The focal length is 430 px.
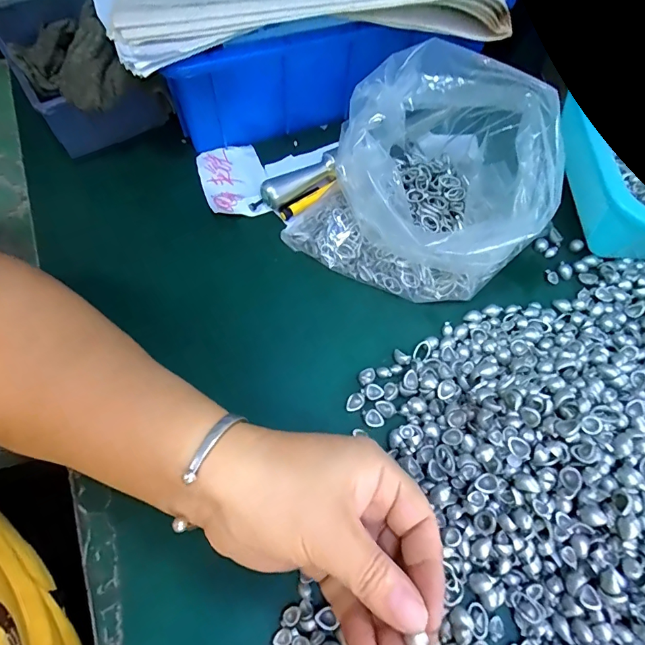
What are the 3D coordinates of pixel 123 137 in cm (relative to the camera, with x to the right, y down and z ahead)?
(-17.0, -15.9, 36.9)

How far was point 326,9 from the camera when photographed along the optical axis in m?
0.28

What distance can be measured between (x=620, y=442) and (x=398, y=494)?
0.419ft

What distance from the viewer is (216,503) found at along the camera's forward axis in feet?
0.61

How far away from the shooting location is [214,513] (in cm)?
18.8

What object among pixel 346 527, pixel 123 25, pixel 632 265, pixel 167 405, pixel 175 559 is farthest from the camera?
pixel 632 265

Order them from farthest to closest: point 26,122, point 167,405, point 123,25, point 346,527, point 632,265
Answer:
point 26,122 > point 632,265 > point 123,25 > point 167,405 > point 346,527

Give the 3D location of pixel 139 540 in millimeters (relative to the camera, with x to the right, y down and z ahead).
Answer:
(-99, 118, 232)

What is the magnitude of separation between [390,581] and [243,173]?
30.0cm

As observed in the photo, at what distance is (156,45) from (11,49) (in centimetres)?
14.0

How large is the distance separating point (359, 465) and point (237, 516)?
0.185 feet

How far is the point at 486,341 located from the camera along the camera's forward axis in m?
0.28

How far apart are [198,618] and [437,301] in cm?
23.5

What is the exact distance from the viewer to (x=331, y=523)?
17.4 cm

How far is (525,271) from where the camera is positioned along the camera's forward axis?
0.32 meters

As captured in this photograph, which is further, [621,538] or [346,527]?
[621,538]

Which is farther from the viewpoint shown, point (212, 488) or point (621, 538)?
point (621, 538)

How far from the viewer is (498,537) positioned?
22.9cm

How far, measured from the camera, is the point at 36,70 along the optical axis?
32.3cm

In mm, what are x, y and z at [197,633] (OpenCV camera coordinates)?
(-63, 156, 216)

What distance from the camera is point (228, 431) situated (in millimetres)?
194

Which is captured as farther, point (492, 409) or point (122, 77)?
point (122, 77)

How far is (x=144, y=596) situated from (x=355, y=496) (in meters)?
0.13
